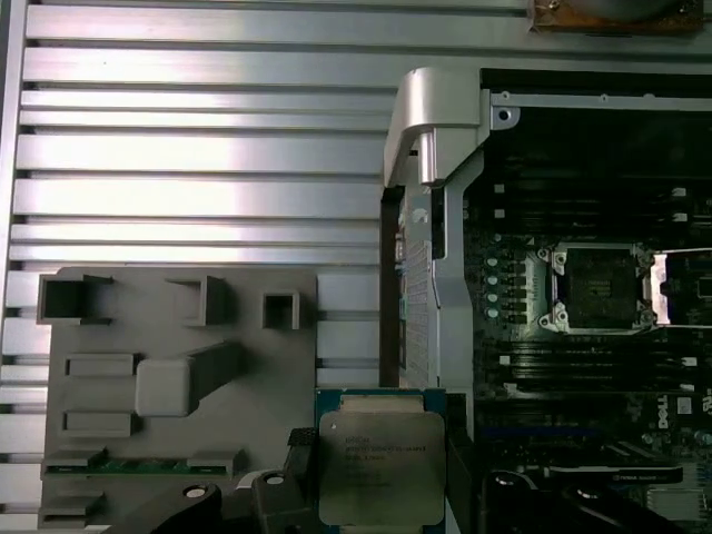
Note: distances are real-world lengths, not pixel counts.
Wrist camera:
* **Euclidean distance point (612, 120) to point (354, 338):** 24 cm
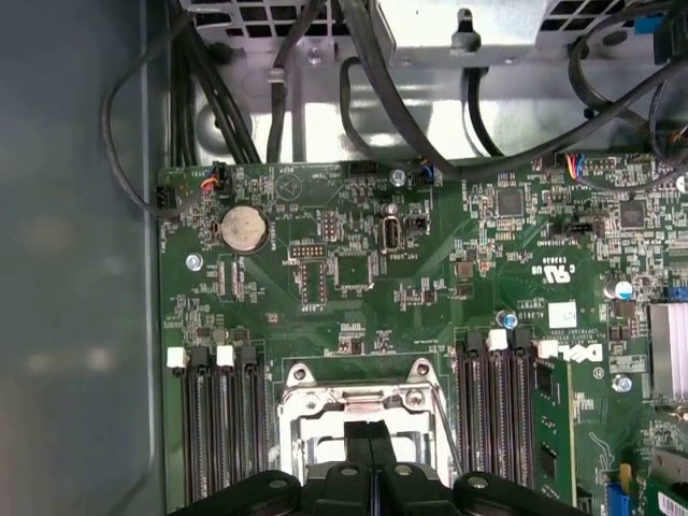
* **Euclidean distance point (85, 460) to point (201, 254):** 9 cm
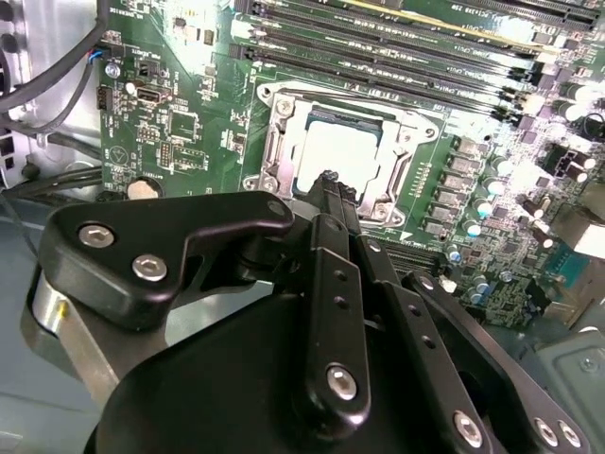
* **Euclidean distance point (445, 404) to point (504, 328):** 24 cm
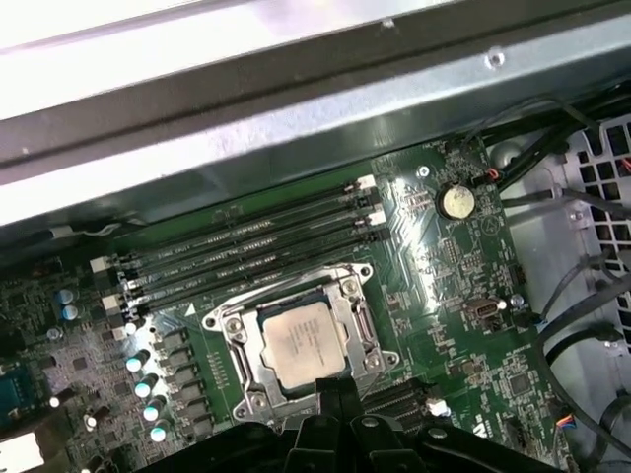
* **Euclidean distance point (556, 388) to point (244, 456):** 22 cm
